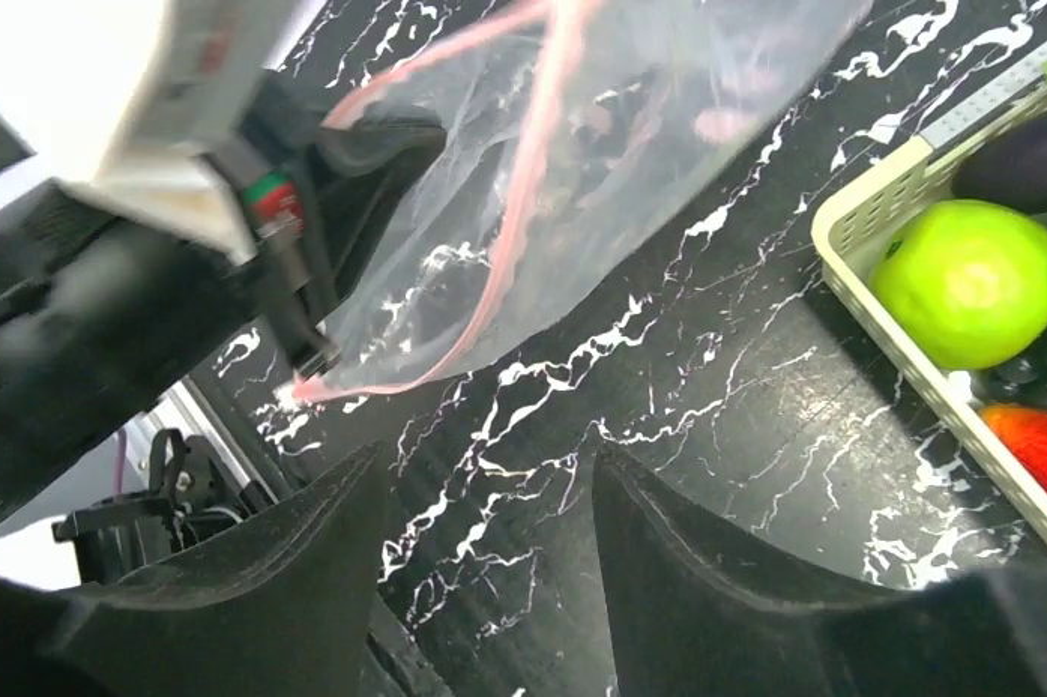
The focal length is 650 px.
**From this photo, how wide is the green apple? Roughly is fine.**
7 cm

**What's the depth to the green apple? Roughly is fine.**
29 cm

